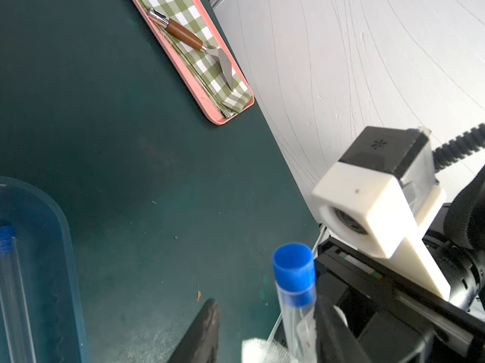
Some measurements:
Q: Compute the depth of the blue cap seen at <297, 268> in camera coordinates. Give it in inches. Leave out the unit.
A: 3.4
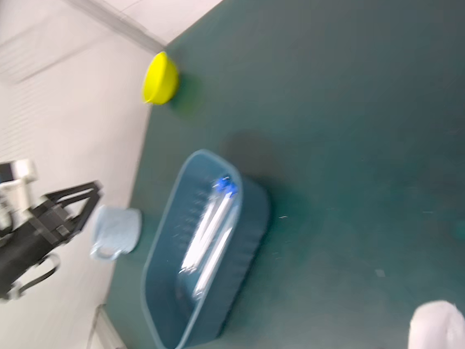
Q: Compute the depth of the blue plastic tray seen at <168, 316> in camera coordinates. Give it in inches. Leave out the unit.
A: 16.8
